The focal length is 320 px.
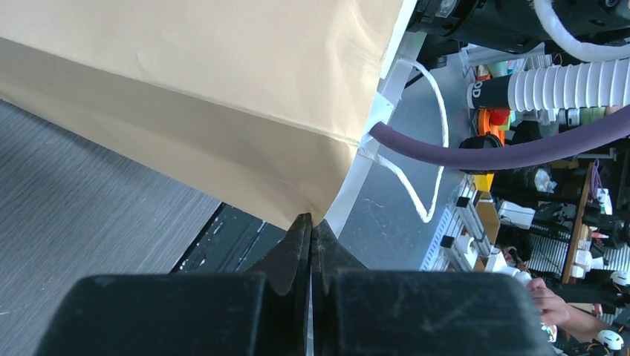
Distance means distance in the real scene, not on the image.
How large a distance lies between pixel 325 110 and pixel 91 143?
0.260m

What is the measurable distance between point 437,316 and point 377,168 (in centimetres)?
53.1

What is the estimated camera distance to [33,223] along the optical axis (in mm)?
253

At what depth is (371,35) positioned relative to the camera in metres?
0.108

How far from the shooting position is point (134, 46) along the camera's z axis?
0.124m

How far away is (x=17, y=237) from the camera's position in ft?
0.812

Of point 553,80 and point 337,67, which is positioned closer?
point 337,67

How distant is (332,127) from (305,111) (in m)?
0.010

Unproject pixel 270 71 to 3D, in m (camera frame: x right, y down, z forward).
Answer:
(-0.015, -0.036, 0.107)

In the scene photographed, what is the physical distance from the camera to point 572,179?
2951mm

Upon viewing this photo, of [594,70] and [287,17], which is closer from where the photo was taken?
[287,17]

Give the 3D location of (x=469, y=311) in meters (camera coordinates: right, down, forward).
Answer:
(0.015, 0.013, 0.031)

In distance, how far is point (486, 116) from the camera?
0.796 metres

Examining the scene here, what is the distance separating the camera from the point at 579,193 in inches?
103.85

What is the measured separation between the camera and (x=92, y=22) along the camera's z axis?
0.134 metres

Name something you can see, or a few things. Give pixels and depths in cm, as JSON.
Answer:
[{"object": "thin tan paper bag", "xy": [223, 74], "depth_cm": 11.1}]

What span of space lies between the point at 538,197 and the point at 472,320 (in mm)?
3447

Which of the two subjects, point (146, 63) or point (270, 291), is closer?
point (270, 291)
